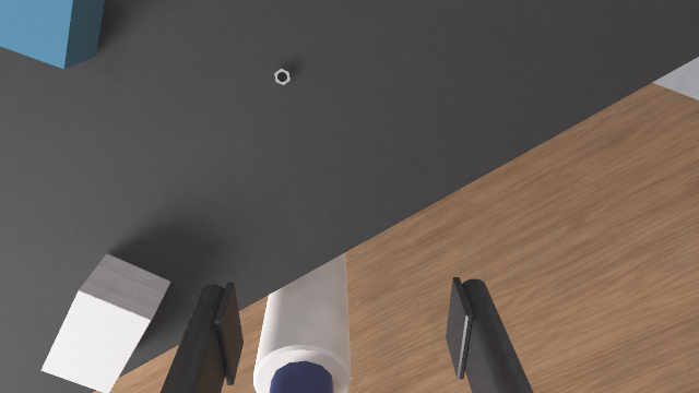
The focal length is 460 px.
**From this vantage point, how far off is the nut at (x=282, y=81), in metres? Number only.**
0.310

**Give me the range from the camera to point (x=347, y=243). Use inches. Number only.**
14.8

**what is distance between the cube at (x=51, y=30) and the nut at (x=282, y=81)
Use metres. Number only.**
0.133

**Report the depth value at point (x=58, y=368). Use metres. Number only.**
0.364

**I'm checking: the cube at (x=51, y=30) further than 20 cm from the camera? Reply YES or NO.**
YES

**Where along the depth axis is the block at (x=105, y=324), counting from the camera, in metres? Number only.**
0.345

